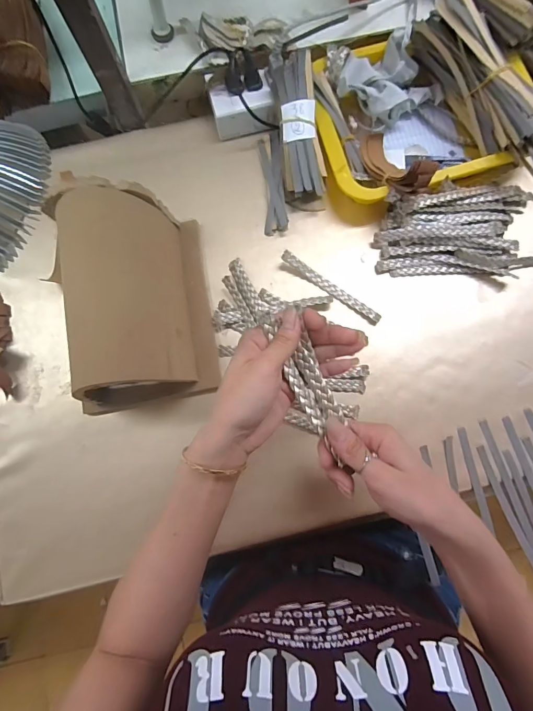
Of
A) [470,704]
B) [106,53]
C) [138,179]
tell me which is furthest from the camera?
[138,179]

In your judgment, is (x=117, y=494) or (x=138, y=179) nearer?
(x=117, y=494)

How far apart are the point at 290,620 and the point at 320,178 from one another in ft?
1.42

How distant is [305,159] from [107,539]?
481 millimetres

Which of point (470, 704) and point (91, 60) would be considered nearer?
point (470, 704)

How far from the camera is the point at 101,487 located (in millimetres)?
414

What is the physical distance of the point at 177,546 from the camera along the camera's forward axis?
0.29 metres

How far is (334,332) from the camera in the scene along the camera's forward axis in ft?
0.95

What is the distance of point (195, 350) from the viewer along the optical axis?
0.42 metres

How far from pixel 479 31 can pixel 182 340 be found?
18.19 inches

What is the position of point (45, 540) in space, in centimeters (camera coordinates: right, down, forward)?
(-24.0, 20.1, 40.1)

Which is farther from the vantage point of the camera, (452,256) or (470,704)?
(452,256)

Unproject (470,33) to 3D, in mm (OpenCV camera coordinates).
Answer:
(222, -350, 402)

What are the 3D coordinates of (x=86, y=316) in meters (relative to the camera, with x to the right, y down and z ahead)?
(-0.166, -0.036, 0.341)

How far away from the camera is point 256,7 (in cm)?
47.4

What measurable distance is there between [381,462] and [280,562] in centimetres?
21.5

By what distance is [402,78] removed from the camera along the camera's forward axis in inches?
17.29

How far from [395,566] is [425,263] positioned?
34.6 centimetres

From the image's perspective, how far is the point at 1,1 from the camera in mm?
423

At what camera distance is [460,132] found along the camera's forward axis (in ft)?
1.50

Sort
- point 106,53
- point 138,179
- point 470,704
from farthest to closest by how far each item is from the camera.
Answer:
1. point 138,179
2. point 106,53
3. point 470,704

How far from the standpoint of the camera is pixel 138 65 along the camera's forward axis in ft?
1.51

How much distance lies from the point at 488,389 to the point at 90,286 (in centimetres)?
42.6
